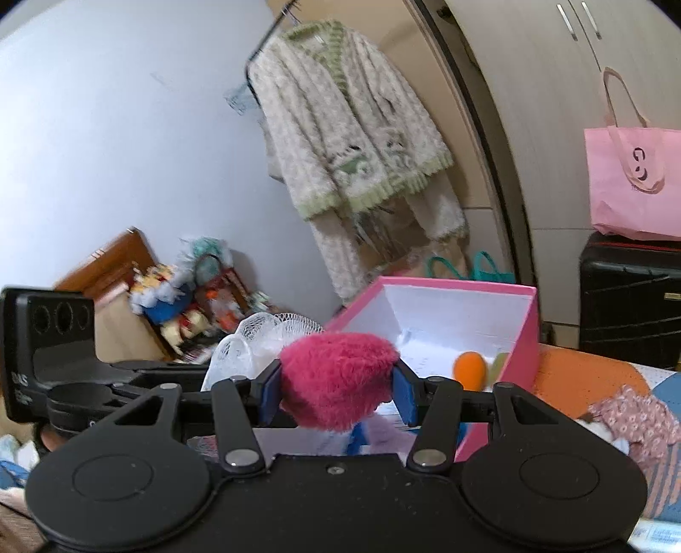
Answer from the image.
### what is distance of the surface at (250, 101) to the camera
A rough figure will do.
43 in

### From this vantage point, how far off is the surface at (427, 177)? A rough figure will do.
40 in

### distance from camera to the surface at (111, 323)? A rough figure will do.
41 in

### Estimate how far from the lens the surface at (510, 275) is. A rough figure will do.
39 in

### What's the distance from my viewpoint to the surface at (458, 295)? A rough figure will do.
13 in

### Looking at this photo, what's the depth of the surface at (473, 192)? A rough figure will do.
42 in

